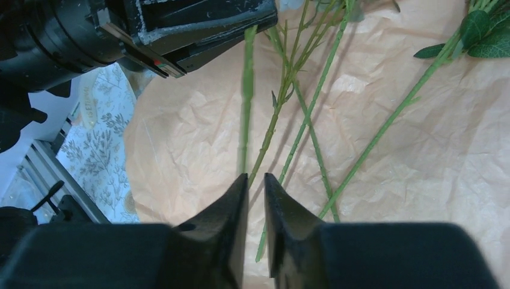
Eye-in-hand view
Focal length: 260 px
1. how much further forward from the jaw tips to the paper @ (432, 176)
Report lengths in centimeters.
5.1 cm.
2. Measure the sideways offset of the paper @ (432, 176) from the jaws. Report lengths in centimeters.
Right: 16.2 cm.
